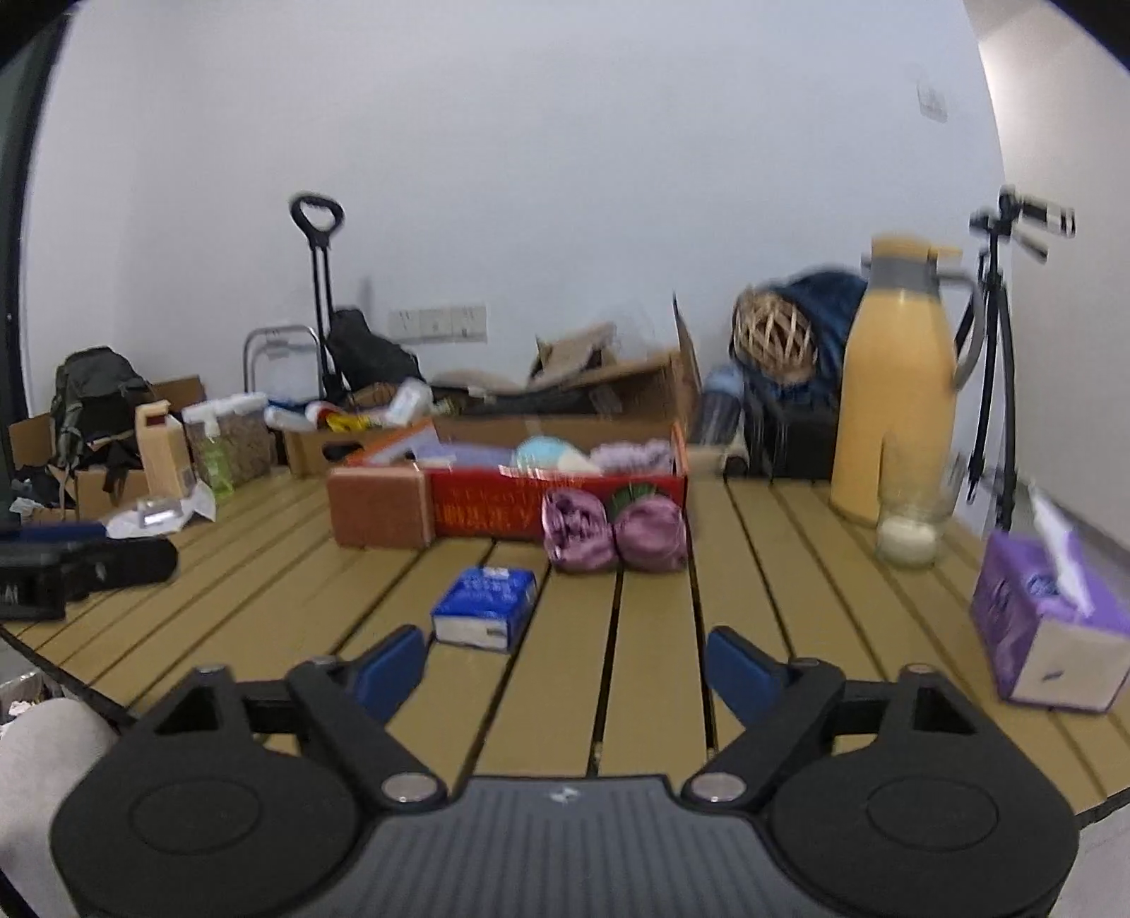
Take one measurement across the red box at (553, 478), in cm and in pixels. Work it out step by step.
Physical span ≈ 22.2 cm
Edges: (429, 478), (686, 478)
Span in pixels = 686 − 429 = 257 px
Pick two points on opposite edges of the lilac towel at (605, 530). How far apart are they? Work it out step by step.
Physical span ≈ 10.9 cm
Edges: (544, 530), (684, 530)
Span in pixels = 684 − 544 = 140 px
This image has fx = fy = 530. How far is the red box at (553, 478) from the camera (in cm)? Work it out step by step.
Depth = focal length × physical span / span in pixels = 530 × 22.2 / 257 = 45.8 cm
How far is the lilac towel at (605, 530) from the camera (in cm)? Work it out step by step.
Depth = focal length × physical span / span in pixels = 530 × 10.9 / 140 = 41.3 cm
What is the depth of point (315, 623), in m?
0.338
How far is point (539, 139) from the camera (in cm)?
99.8
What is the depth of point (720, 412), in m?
0.762
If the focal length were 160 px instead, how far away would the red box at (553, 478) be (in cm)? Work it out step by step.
Depth = focal length × physical span / span in pixels = 160 × 22.2 / 257 = 13.8 cm
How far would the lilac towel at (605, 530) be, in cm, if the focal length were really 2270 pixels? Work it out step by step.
Depth = focal length × physical span / span in pixels = 2270 × 10.9 / 140 = 176.7 cm
